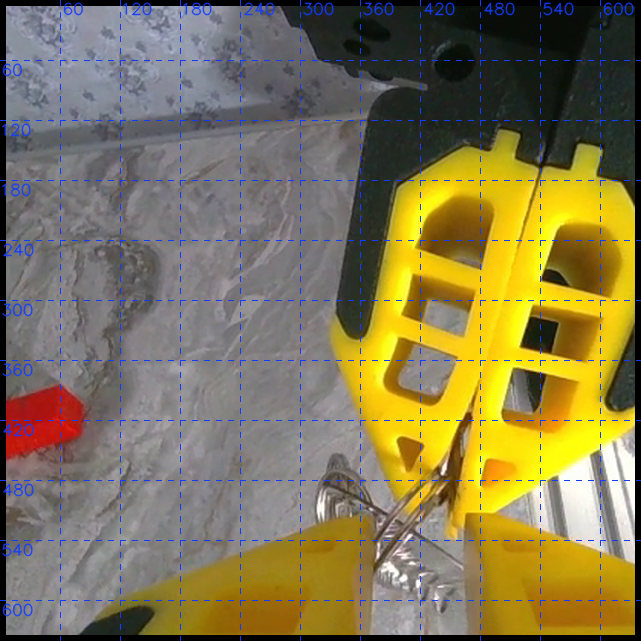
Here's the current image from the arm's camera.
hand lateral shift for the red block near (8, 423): 281 millimetres left
